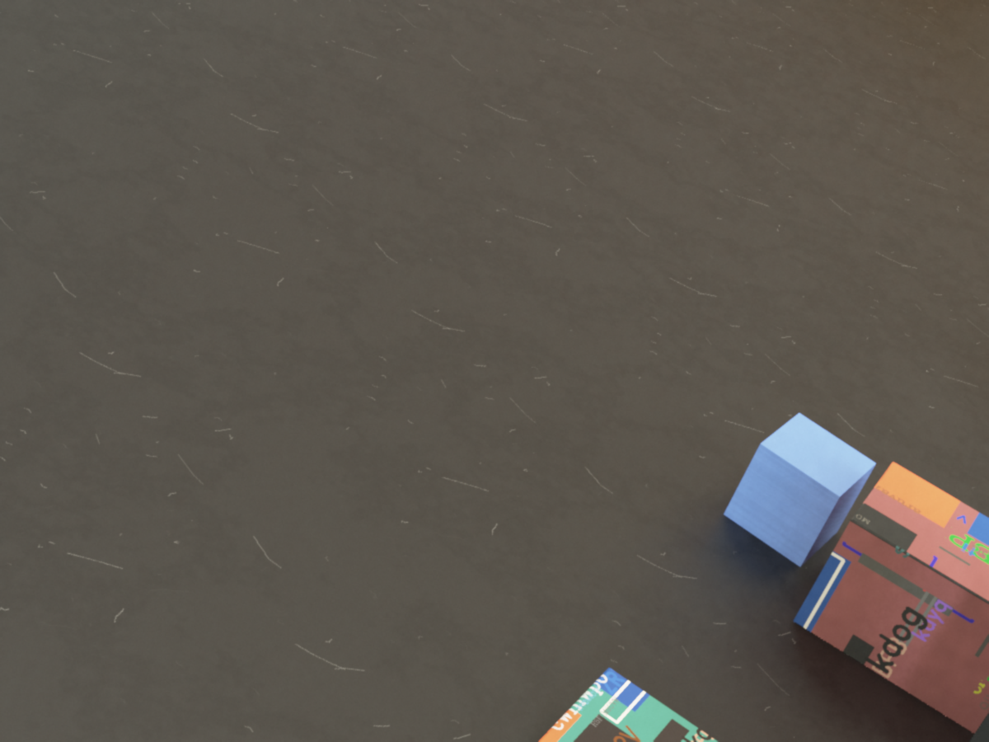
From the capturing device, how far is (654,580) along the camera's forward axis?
0.98 meters

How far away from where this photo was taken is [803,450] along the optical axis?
3.380ft

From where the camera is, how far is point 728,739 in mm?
896

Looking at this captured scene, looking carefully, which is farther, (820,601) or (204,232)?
(204,232)

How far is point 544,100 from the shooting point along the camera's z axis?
141.2 cm

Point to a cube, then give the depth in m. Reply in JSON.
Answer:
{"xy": [799, 489], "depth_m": 1.017}

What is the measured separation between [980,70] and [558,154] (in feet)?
2.07

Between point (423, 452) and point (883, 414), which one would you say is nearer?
point (423, 452)

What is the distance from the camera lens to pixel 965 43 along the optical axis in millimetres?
1850

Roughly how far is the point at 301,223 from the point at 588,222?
22.3 centimetres

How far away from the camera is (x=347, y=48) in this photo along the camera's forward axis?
1.37 meters

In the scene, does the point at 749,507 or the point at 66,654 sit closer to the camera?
the point at 66,654

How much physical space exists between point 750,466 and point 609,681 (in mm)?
207

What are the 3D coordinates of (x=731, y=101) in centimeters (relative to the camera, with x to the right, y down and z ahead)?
(19.2, -21.9, 153.2)

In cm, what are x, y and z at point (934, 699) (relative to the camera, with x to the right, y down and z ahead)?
(22.5, 16.8, 96.6)

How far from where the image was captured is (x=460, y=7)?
150.2 centimetres

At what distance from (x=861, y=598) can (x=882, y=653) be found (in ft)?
0.10

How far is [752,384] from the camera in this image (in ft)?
3.85
